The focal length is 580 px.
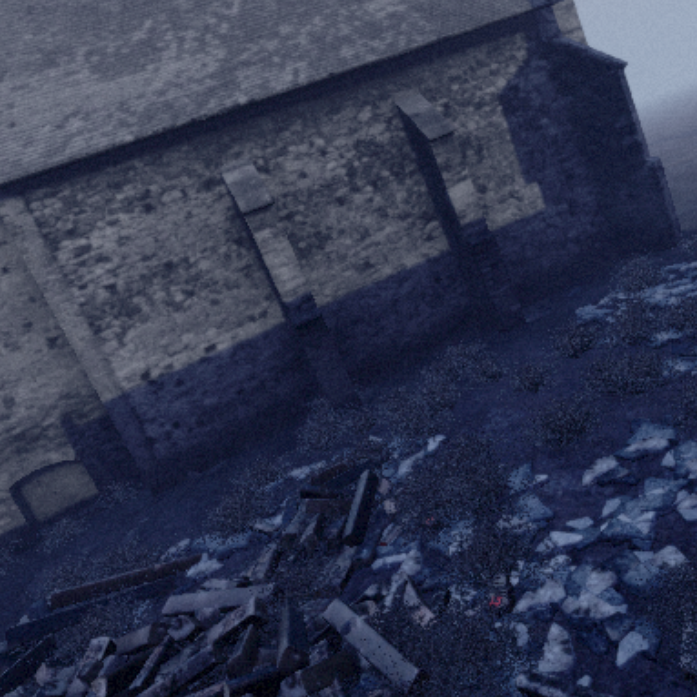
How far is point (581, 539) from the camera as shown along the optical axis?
5.78 metres

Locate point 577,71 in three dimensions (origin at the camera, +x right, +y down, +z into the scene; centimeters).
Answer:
(578, -698, 1338)

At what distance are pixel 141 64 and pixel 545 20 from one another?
9735 millimetres

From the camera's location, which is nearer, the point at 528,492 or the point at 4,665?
the point at 528,492

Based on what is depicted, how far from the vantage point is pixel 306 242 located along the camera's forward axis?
13.4m

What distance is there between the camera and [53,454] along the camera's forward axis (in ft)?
45.6

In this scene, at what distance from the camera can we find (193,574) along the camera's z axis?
30.0 feet

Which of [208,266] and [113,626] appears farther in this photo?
[208,266]

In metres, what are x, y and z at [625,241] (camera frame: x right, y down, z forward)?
(7.50, -2.90, 14.57)

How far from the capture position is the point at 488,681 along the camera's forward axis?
4.73m

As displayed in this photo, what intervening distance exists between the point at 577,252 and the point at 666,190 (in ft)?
8.98

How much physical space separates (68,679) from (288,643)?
3.16m

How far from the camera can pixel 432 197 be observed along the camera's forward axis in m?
13.8

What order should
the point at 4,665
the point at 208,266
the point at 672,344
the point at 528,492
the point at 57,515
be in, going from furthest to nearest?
the point at 57,515 → the point at 208,266 → the point at 672,344 → the point at 4,665 → the point at 528,492

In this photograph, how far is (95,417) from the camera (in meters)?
14.0

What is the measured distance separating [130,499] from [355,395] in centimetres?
557

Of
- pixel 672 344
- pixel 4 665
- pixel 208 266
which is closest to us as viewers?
pixel 4 665

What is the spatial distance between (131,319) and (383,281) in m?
5.43

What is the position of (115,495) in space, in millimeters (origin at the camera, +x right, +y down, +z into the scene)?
(-4896, 3111, 14032)

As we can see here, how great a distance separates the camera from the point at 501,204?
14111mm

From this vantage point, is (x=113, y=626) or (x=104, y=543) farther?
(x=104, y=543)

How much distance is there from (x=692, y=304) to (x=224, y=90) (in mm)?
10279

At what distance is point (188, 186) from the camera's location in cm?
1282
